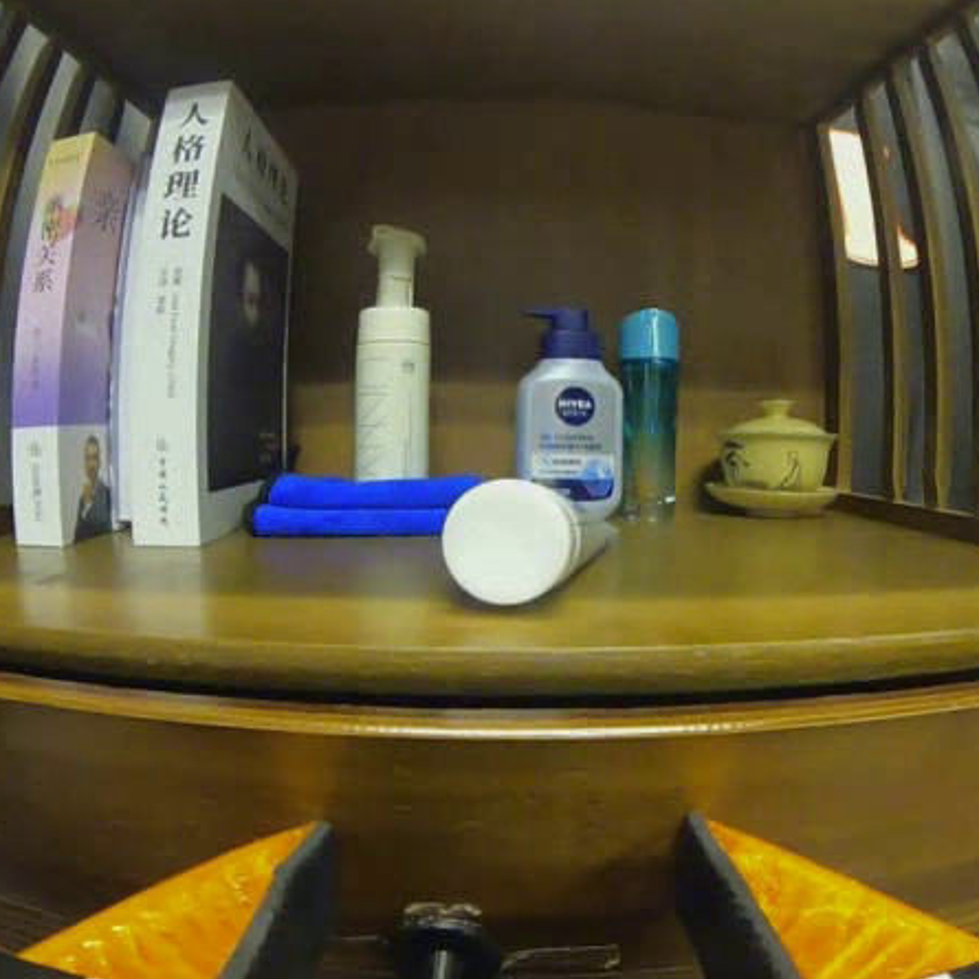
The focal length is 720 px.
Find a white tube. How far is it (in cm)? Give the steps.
Position in the image: (524, 540)
Opposite edges: (454, 508), (568, 576)
Apparent size = sqrt((568 - 454)^2 + (576 - 508)^2) = 133 px
Physical size ≈ 3.9 cm
Depth = focal length * physical size / apparent size = 720 * 3.9 / 133 = 21.1 cm
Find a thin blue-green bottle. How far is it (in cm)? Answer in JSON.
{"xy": [650, 326], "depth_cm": 39.9}
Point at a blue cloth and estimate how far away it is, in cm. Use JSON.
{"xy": [298, 491], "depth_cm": 34.6}
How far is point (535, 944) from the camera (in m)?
0.144
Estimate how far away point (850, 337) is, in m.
0.474
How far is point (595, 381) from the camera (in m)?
0.398
